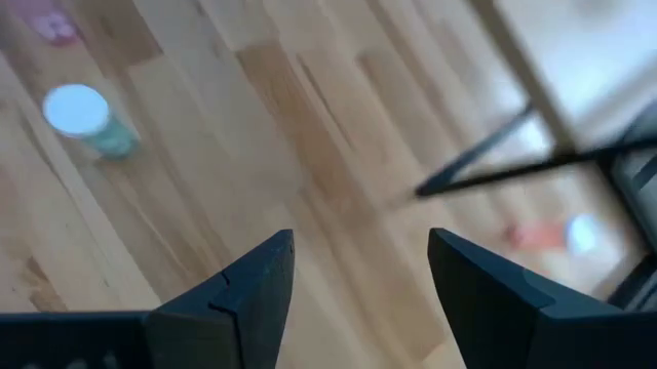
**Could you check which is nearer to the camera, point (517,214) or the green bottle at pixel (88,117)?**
green bottle at pixel (88,117)

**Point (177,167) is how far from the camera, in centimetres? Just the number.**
23.6

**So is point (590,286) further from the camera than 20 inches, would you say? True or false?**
False

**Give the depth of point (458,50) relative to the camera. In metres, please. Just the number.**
0.330

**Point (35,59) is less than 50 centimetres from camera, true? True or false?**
True

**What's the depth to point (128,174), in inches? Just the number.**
8.9

